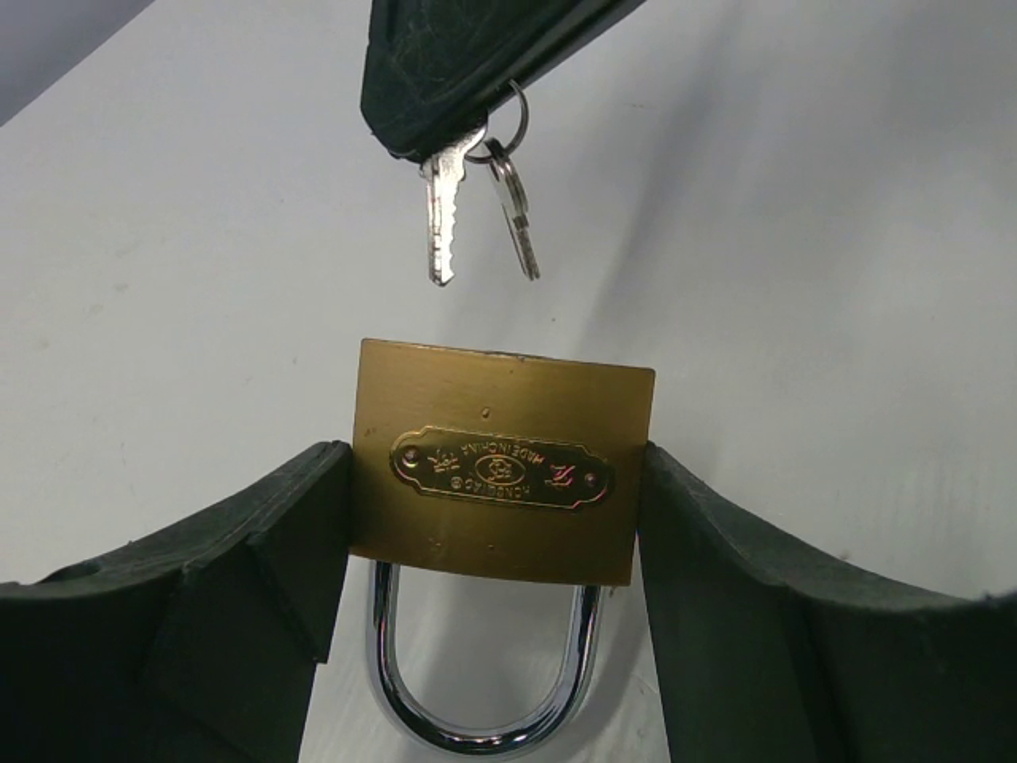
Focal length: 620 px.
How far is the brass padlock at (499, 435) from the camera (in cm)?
13.7
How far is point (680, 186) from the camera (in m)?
0.272
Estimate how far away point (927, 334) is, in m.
0.207
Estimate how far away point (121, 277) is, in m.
0.330
